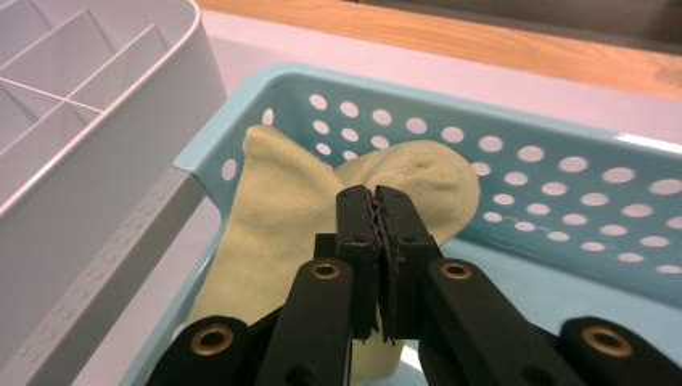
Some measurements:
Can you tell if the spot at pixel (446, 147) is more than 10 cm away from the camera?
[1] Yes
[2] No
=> 1
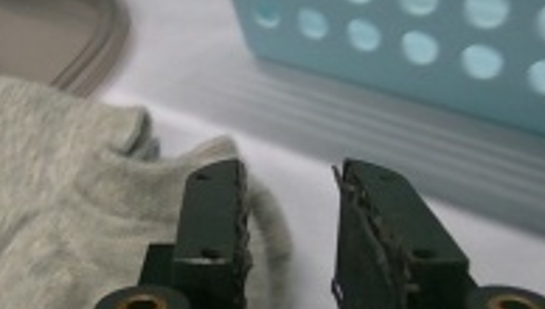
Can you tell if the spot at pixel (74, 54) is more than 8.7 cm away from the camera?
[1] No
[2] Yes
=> 2
